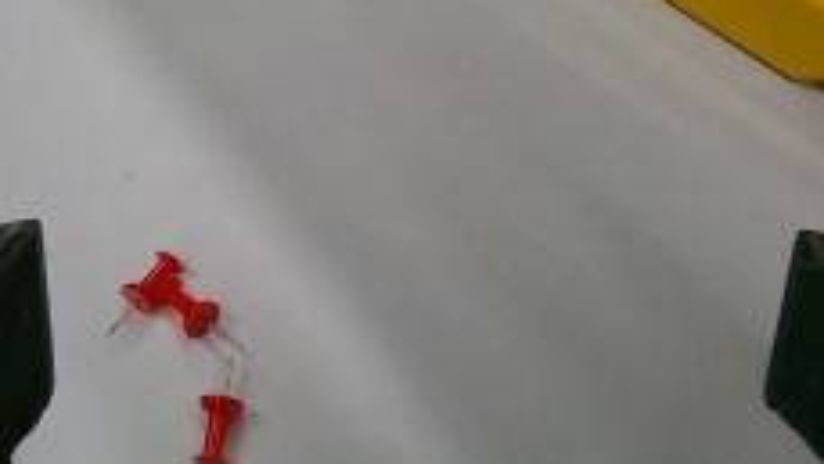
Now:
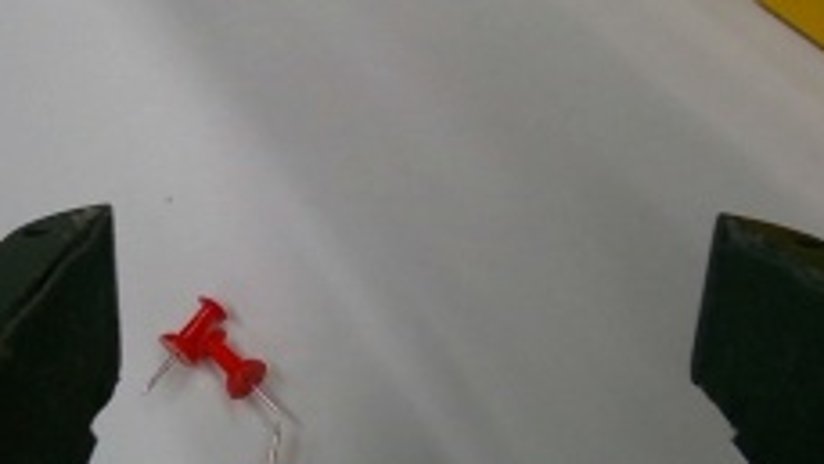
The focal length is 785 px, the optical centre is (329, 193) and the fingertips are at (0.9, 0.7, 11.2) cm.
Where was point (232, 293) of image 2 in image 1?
[187, 249]
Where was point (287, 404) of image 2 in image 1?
[240, 340]
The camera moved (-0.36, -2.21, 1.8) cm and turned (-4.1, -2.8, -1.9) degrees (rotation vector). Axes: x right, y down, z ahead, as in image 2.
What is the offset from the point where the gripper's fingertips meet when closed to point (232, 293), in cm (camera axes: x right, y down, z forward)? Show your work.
Same point in image 1: (187, 249)
Lens distortion: small
Without the rotation = (187, 249) rotated by (4.1, 2.8, 1.9) degrees = (226, 188)
Disparity in y = 188 - 293 = -105 px
Pixels from centre = 188 - 193 = -5 px
Depth = (focal length * move down - pixels from centre * move ahead) / disparity = (785 * (-2.21) - (-5) * 1.8) / (-105) = (-1734.85 - (-9)) / (-105) = -1725.85 / (-105) = 16.4 cm
Right of the camera = (x - centre x) * depth / focal length = (232 - 329) * 16.4 / 785 = -2.0 cm
Down from the camera = (y - centre y) * depth / focal length = (293 - 193) * 16.4 / 785 = 2.1 cm
Offset = (right, down, depth) - fingertips = (-2.0, 2.1, 16.4) - (0.9, 0.7, 11.2) = (-2.9, 1.4, 5.2) cm
If I closed now, would that point be between the fingertips? no
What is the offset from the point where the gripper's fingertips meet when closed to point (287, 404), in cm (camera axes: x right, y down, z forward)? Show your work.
Same point in image 1: (240, 340)
Lens distortion: small
Without the rotation = (240, 340) rotated by (4.1, 2.8, 1.9) degrees = (276, 280)
Disparity in y = 280 - 404 = -124 px
Pixels from centre = 280 - 193 = 87 px
Depth = (focal length * move down - pixels from centre * move ahead) / disparity = (785 * (-2.21) - 87 * 1.8) / (-124) = (-1734.85 - 156.6) / (-124) = -1891.45 / (-124) = 15.3 cm
Right of the camera = (x - centre x) * depth / focal length = (287 - 329) * 15.3 / 785 = -0.8 cm
Down from the camera = (y - centre y) * depth / focal length = (404 - 193) * 15.3 / 785 = 4.1 cm
Offset = (right, down, depth) - fingertips = (-0.8, 4.1, 15.3) - (0.9, 0.7, 11.2) = (-1.7, 3.4, 4.1) cm
If I closed now, would that point be between the fingertips? no
